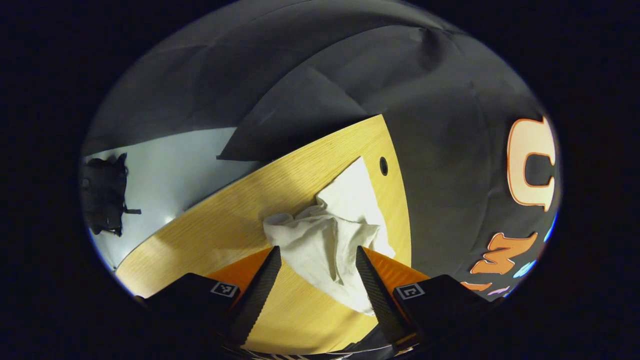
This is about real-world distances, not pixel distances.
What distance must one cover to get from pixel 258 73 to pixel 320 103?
0.207 meters

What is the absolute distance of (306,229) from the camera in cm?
18.4

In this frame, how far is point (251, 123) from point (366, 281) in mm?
530

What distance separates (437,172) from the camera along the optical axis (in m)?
0.399

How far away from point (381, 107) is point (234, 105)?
0.416 meters

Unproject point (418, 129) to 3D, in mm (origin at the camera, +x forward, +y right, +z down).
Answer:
(375, 286, -180)

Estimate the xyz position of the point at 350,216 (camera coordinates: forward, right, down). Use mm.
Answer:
(272, 53, 63)

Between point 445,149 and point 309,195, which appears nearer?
point 309,195

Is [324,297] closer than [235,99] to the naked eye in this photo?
Yes

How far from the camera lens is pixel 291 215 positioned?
19.1 cm

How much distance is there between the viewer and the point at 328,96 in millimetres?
375

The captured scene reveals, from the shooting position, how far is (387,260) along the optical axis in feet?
0.355

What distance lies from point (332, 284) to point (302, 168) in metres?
0.222

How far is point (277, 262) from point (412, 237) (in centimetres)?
71.8

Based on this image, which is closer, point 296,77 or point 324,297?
point 324,297

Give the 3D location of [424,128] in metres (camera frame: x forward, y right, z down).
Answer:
(0.360, 0.297, -0.180)

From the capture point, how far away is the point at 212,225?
0.413ft

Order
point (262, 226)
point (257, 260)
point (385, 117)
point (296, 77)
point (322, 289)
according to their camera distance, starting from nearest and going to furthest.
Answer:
1. point (257, 260)
2. point (262, 226)
3. point (322, 289)
4. point (296, 77)
5. point (385, 117)

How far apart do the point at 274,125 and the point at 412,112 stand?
431mm

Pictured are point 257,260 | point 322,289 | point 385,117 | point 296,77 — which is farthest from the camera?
point 385,117

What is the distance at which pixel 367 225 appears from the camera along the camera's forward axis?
0.289m

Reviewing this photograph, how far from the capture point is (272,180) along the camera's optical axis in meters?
0.177

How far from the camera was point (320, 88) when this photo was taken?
0.341m
